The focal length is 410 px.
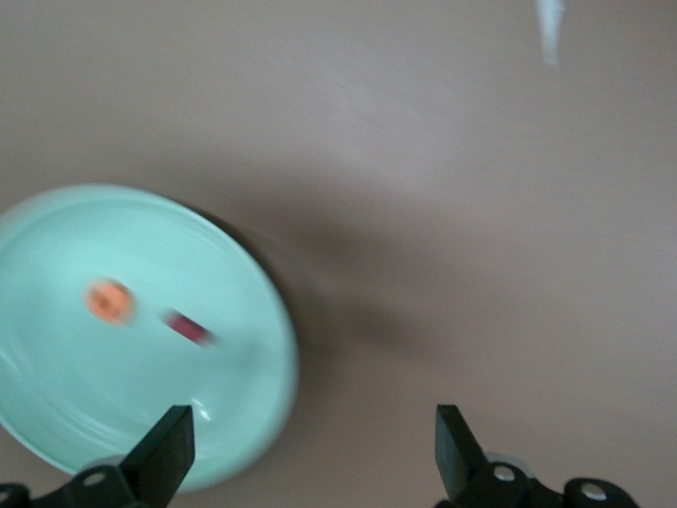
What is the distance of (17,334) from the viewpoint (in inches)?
10.30

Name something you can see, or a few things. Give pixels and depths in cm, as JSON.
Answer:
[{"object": "green plate", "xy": [65, 423], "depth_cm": 27.4}]

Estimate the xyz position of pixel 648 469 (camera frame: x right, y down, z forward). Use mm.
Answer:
(221, 151, 293)

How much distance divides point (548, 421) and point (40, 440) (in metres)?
0.342

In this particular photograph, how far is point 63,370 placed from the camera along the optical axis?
0.273 m

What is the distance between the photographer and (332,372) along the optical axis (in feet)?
0.914

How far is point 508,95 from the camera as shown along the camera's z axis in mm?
235

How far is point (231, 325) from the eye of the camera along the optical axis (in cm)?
26.5

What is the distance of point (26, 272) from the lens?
9.92 inches

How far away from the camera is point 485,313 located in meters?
0.267

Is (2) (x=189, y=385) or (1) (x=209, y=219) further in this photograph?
(2) (x=189, y=385)

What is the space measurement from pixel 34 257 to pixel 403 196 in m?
0.229

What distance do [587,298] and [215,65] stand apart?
0.887 ft

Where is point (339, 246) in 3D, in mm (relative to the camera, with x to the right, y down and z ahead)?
(-2, -8, 258)

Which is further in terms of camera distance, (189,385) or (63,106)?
(189,385)

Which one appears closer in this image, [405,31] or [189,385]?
[405,31]

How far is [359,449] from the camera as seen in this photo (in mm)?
293

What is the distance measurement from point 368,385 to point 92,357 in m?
0.186
